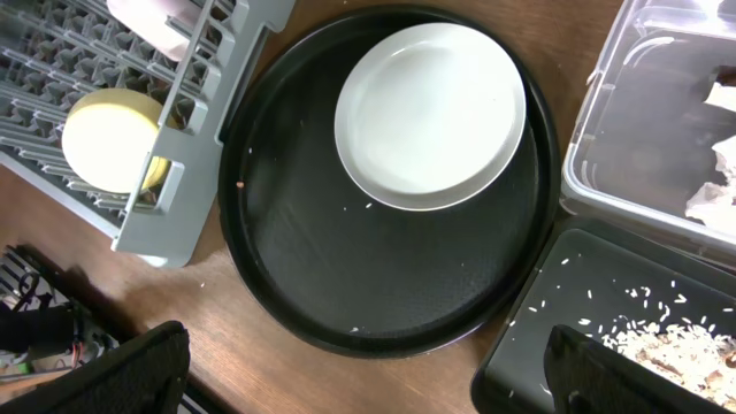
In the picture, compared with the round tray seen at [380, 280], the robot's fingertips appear lower.
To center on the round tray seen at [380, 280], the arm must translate right.
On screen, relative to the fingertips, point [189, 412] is lower.
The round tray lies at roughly 38.3 cm from the camera.
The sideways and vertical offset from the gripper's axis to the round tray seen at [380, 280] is 1.4 cm to the right and 15.7 cm down.
